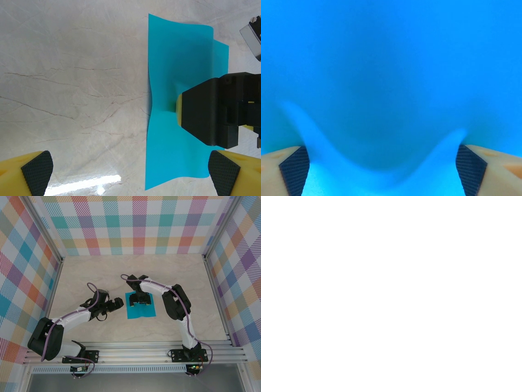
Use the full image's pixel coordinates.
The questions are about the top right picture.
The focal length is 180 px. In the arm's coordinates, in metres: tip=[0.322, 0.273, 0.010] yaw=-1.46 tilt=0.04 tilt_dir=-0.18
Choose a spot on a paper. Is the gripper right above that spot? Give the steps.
Paper: pixel (381, 58)
Where the gripper would land: (382, 154)
Error right in the picture ~ 0.001 m
Error up in the picture ~ 0.051 m
Picture right, in the arm's axes = (cos(yaw), sin(yaw)) = (cos(-1.46), sin(-1.46)) = (0.111, -0.994)
Picture up, in the arm's axes = (-sin(yaw), cos(yaw)) = (0.994, 0.111)
Move = error right * picture right + error up * picture up = 0.001 * (0.111, -0.994) + 0.051 * (0.994, 0.111) = (0.051, 0.005) m
New position = tip + move = (0.322, 0.273) + (0.051, 0.005) = (0.373, 0.278) m
Length of the move = sqrt(0.051**2 + 0.005**2) = 0.051 m
Lined up (within 0.02 m)? 0.051 >= 0.02, so no
